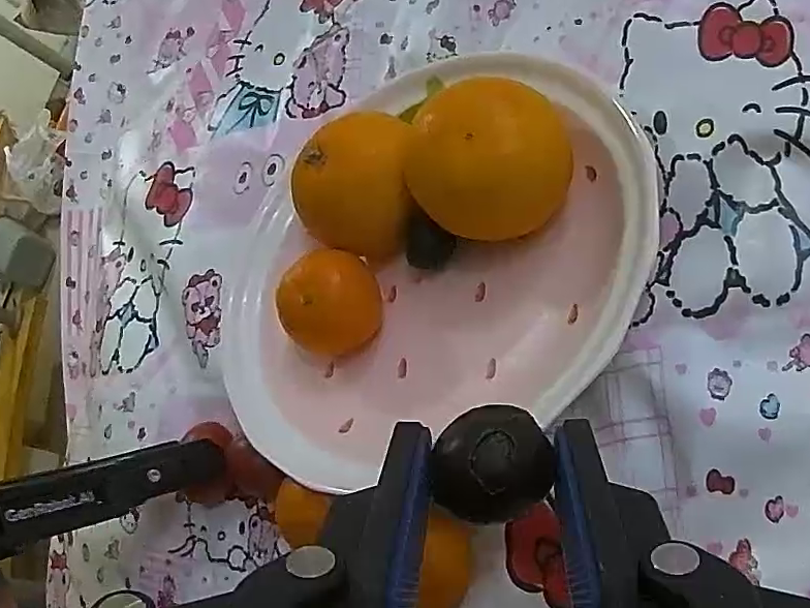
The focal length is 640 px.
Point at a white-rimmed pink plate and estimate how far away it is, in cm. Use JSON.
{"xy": [520, 323], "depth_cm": 23.9}
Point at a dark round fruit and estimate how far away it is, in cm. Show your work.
Location: (492, 458)
Opposite edges: (492, 405), (492, 522)
Apparent size = 522 − 405 = 117 px
True size ≈ 2.2 cm
Depth = focal length × true size ÷ apparent size = 640 × 2.2 ÷ 117 = 12.0 cm
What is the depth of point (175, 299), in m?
0.320
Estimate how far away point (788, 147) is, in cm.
20.0
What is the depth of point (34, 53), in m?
2.031
